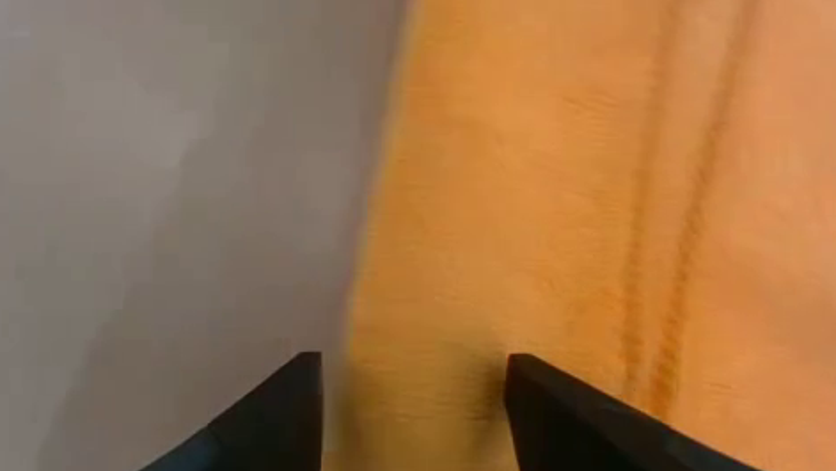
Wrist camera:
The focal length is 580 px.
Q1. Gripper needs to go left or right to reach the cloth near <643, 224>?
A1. Right

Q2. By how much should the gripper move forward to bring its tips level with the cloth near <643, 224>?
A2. Roughly 2.6 cm

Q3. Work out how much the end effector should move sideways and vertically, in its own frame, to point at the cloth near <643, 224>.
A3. Right 5.3 cm and up 2.5 cm

